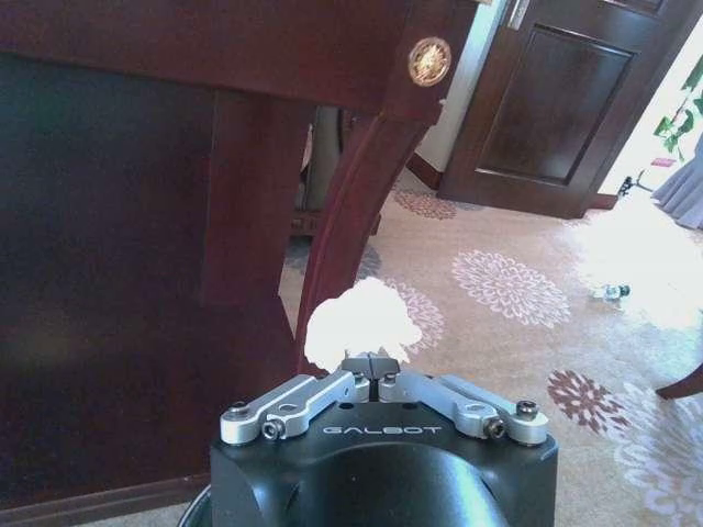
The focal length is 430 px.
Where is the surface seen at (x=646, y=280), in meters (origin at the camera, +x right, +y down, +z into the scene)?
(1.330, 0.064, 1.891)

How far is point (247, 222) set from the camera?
913mm

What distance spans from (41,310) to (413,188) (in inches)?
68.00

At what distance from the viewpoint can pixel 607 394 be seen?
1187 millimetres

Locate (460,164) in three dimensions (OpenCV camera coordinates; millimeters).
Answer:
(543, -486, 2043)

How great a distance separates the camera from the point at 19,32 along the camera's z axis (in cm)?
29.6

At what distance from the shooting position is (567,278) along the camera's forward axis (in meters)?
1.732

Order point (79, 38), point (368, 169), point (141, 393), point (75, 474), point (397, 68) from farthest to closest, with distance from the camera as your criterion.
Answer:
point (141, 393) → point (75, 474) → point (368, 169) → point (397, 68) → point (79, 38)

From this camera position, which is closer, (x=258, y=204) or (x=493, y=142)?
(x=258, y=204)

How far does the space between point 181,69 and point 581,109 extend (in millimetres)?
2107

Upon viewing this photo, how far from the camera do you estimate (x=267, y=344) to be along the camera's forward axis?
3.112 feet

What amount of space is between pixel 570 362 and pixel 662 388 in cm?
28.1

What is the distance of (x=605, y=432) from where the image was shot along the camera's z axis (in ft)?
3.501

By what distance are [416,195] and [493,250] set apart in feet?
1.606

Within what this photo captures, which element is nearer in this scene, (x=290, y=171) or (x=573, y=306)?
(x=290, y=171)

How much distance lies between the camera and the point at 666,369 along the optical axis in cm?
134.9

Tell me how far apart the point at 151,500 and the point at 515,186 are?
2.028 metres

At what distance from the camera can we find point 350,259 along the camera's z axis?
1.974ft

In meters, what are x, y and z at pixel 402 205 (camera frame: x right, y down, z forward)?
(0.252, -0.272, 1.941)

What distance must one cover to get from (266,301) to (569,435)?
80.2cm

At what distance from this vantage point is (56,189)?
64.8 cm

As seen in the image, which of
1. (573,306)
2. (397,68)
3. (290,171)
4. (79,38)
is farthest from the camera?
(573,306)

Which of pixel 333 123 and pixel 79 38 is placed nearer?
pixel 79 38
